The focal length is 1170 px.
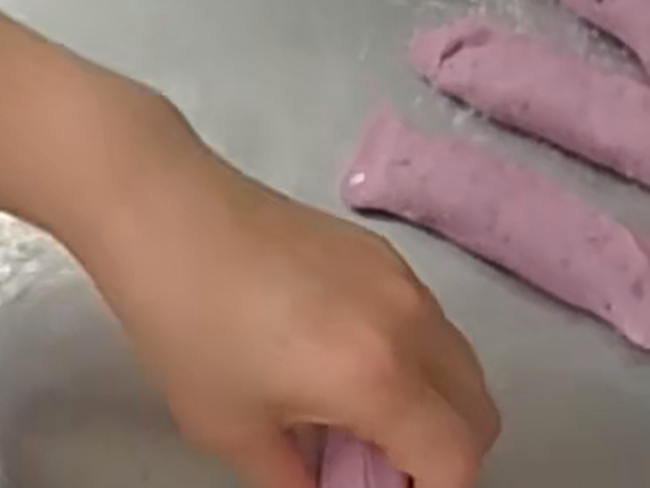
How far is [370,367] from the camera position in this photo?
0.309 meters

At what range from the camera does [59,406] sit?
2.062 ft

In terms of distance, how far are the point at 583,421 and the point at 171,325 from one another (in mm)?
253

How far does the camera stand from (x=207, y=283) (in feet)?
1.019

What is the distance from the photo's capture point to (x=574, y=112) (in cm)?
49.9

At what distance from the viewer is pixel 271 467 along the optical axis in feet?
1.109

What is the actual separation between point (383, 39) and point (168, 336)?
0.277 m

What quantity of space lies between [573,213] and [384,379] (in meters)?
0.193

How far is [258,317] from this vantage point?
0.310 meters

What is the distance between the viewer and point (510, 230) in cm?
47.9

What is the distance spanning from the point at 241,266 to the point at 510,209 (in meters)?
0.196

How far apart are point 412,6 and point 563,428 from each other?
0.208m

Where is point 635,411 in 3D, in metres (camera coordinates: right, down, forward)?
(0.136, 0.073, 0.500)

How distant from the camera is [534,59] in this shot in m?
0.505

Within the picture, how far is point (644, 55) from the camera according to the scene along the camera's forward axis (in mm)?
520

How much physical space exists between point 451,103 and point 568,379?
0.445 ft

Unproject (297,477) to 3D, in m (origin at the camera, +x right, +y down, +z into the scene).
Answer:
(-0.008, 0.069, 0.343)

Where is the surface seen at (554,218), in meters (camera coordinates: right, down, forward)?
(0.095, -0.011, 0.477)
